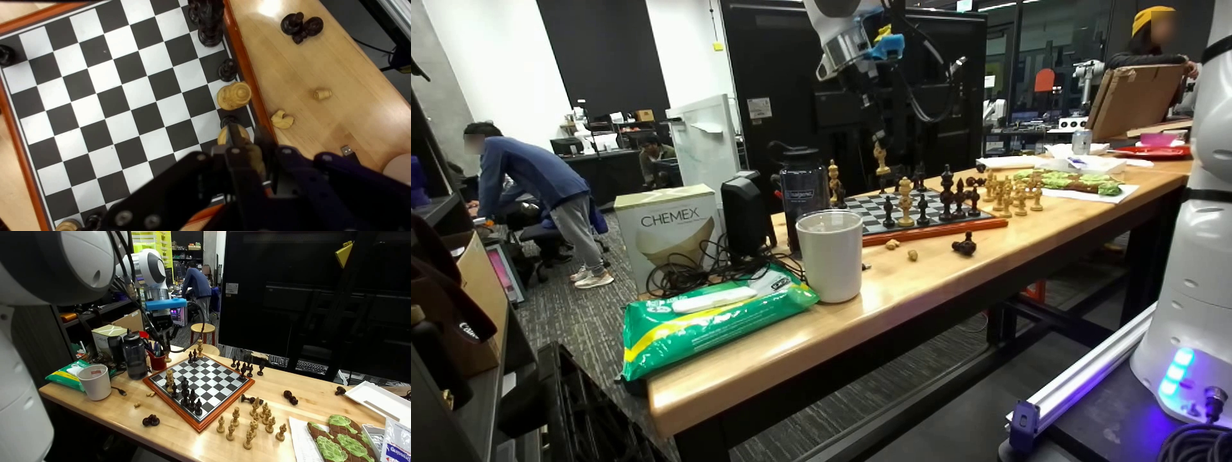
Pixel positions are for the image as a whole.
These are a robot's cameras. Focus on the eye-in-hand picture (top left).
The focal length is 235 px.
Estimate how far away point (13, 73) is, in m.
0.344
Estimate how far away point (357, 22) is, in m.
0.550
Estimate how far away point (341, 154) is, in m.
0.362
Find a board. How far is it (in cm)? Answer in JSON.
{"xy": [141, 93], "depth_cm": 34.3}
